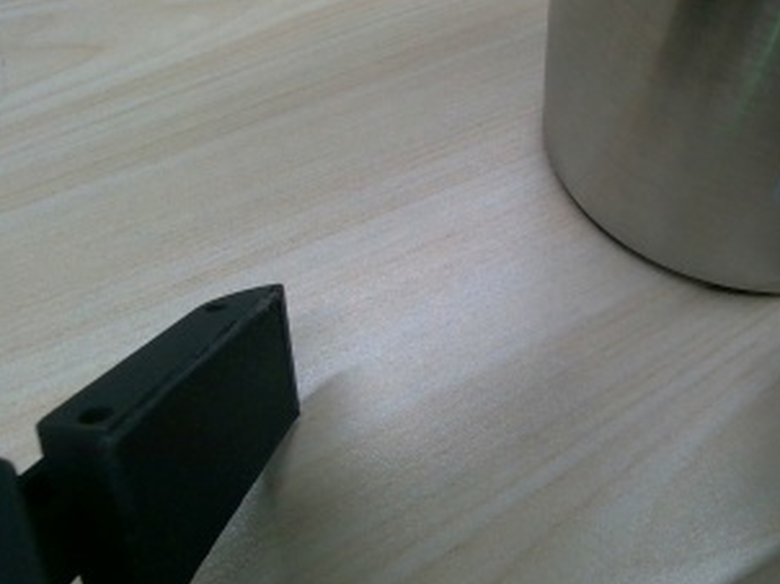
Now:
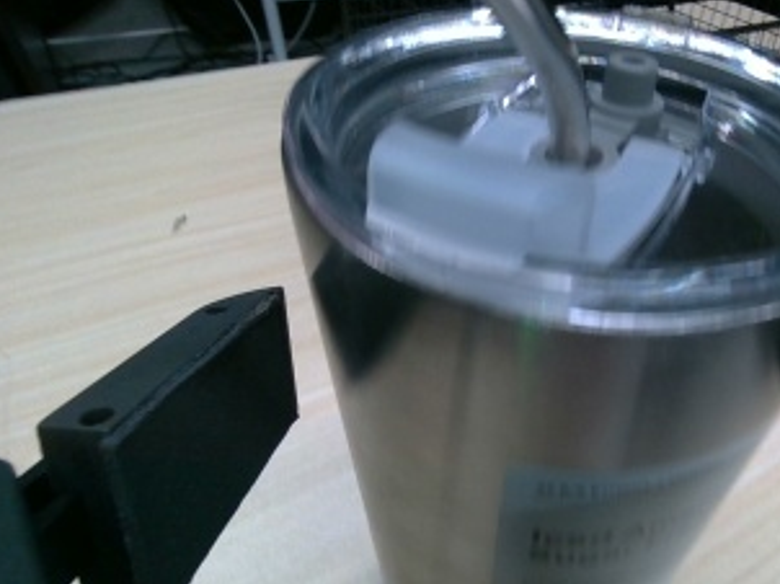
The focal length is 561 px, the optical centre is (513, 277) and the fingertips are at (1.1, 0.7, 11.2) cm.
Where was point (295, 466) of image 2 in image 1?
[385, 48]
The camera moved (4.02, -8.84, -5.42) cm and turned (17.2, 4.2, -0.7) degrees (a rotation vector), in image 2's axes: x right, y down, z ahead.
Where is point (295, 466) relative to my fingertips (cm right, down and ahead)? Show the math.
Match in image 1: (385, 48)
Lens distortion: small
With the camera's turn undone = (385, 48) rotated by (-17.2, -4.2, 0.7) degrees = (353, 224)
Parallax in y = 224 - 466 = -242 px
Pixels from centre = 224 - 277 = -53 px
Depth = (focal length × move down - pixels from centre × move ahead) / parallax = (561 × (-8.84) - (-53) × (-5.42)) / (-242) = (-4959.24 - 287.26) / (-242) = -5246.5 / (-242) = 21.7 cm
Right of the camera = (x - centre x) × depth / focal length = (295 - 513) × 21.7 / 561 = -8.4 cm
Down from the camera = (y - centre y) × depth / focal length = (466 - 277) × 21.7 / 561 = 7.3 cm
From the fingertips = (right, down, depth) - fingertips = (-8.4, 7.3, 21.7) - (1.1, 0.7, 11.2) = (-9.5, 6.6, 10.5) cm
Between the fingers? no
